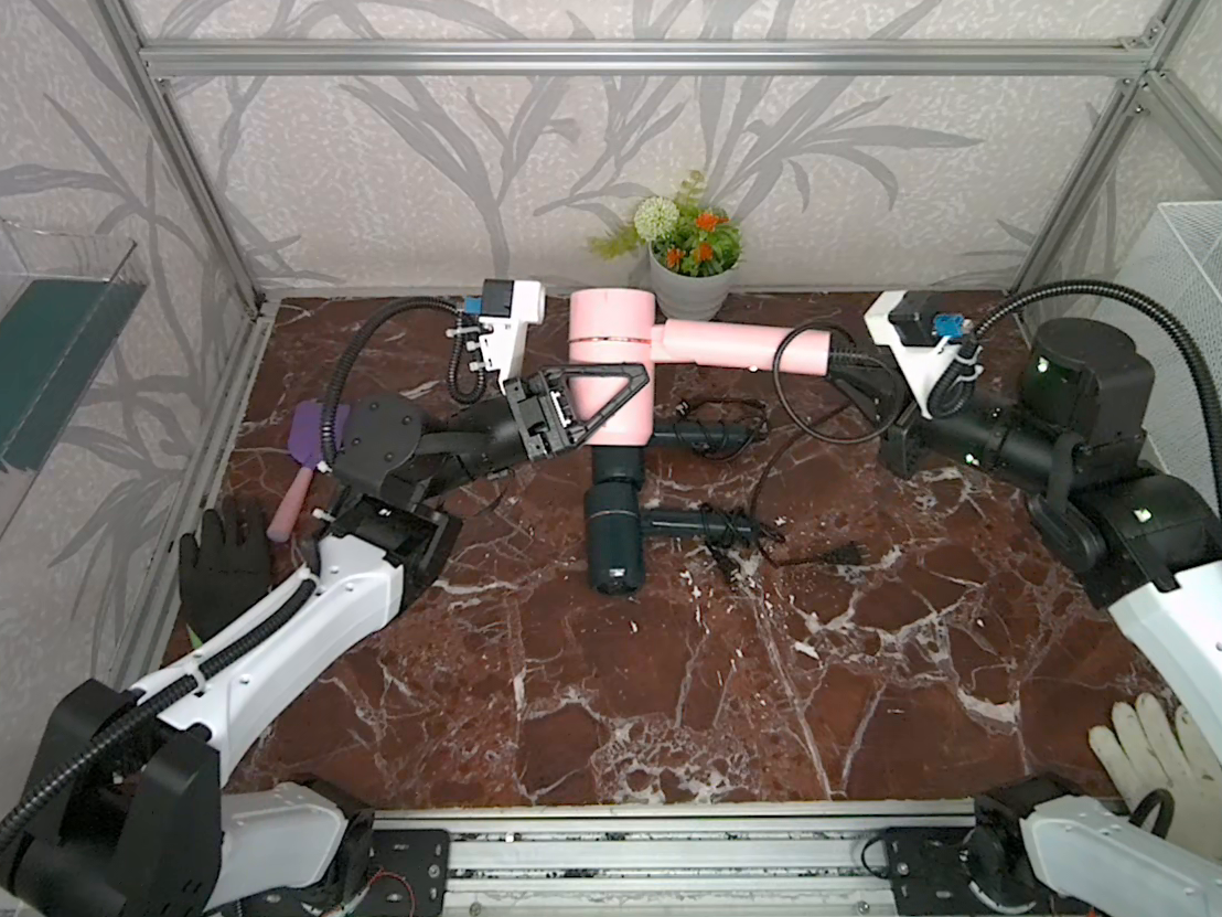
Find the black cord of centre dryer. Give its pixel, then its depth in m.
(684, 404), 1.081 m
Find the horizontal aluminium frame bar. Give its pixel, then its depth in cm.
(1087, 54), 98.3 cm
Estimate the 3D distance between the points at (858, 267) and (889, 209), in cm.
10.9
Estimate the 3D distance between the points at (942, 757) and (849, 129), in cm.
74.7
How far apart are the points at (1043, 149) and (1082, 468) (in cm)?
73.0
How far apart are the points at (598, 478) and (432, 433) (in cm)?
43.9
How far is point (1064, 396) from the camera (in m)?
0.511
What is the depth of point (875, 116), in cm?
105.1
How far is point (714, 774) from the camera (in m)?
0.811
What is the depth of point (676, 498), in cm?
101.3
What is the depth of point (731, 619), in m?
0.913
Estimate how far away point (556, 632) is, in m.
0.902
